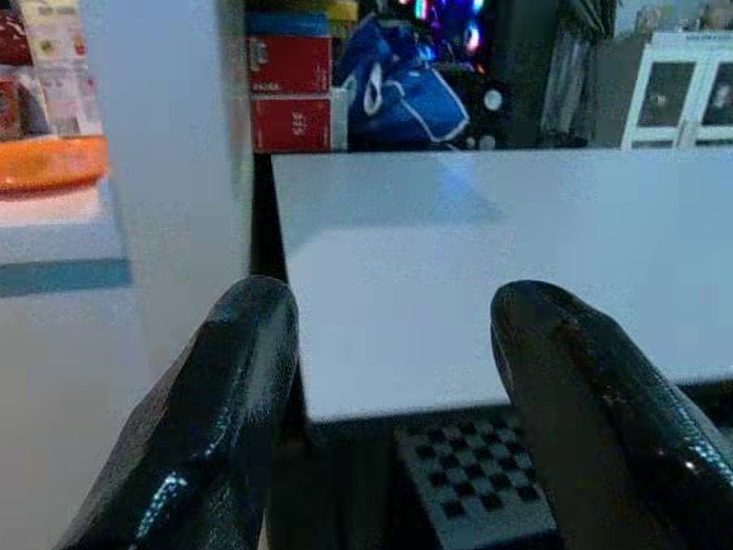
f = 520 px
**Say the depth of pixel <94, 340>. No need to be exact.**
18 inches.

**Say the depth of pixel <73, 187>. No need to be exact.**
18 inches.

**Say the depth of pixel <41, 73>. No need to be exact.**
25 inches.

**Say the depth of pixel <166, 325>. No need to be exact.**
18 inches.

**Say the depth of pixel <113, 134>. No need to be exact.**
15 inches.

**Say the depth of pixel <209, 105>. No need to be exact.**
15 inches.

